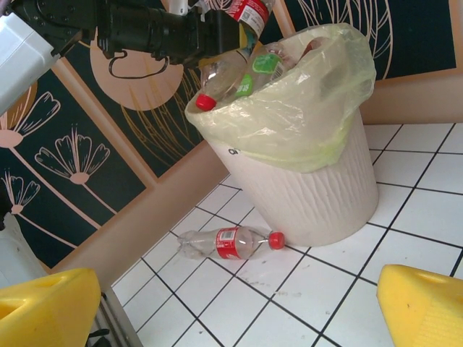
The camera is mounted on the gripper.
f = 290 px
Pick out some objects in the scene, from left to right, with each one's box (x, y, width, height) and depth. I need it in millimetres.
translucent plastic bag: [185, 24, 190, 149], 333 mm
white trash can: [185, 24, 193, 222], 352 mm

